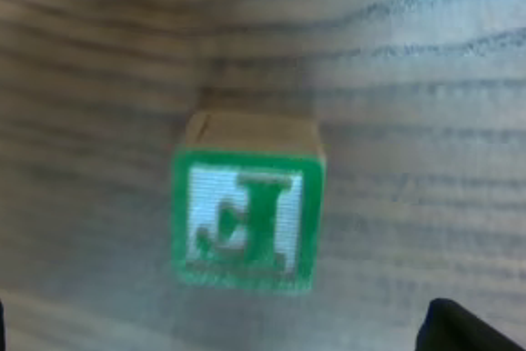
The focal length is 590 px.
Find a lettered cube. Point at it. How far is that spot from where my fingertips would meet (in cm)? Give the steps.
Where the fingertips would meet: pixel (181, 333), depth ≈ 9.5 cm
Lettered cube: pixel (248, 160), depth ≈ 12.6 cm
Ahead = object depth - fingertip depth = 12.6 - 9.5 = 3.1 cm
Right of the fingertips ≈ 1.4 cm
Down from the fingertips ≈ -2.6 cm
Straight-line distance = sqrt(ahead^2 + right^2 + down^2) = sqrt(3.1^2 + 1.4^2 + (-2.6)^2) = 4.3 cm
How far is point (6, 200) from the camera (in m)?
0.16
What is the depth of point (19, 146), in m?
0.16
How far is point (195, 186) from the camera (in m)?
0.13
